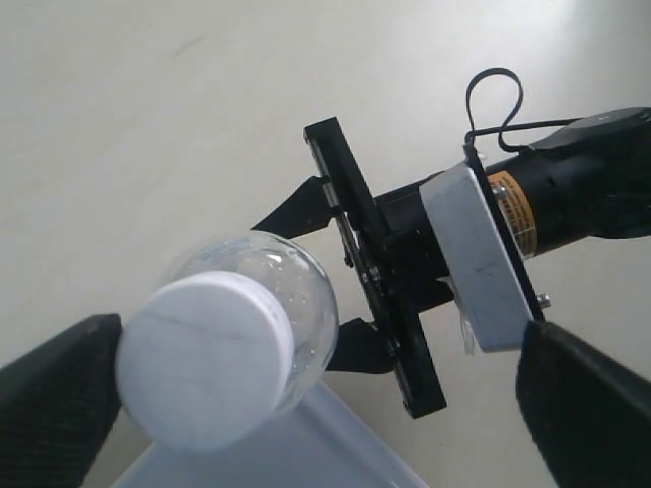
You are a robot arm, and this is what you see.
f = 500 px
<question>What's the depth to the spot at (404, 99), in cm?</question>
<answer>40.7 centimetres.</answer>
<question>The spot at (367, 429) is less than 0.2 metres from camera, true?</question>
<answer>no</answer>
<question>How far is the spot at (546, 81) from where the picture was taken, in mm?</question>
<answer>It's 446 millimetres away.</answer>
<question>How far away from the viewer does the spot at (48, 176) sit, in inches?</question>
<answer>Estimated at 13.0 inches.</answer>
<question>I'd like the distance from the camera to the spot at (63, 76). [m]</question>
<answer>It's about 0.351 metres away.</answer>
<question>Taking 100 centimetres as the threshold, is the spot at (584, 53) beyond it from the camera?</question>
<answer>no</answer>
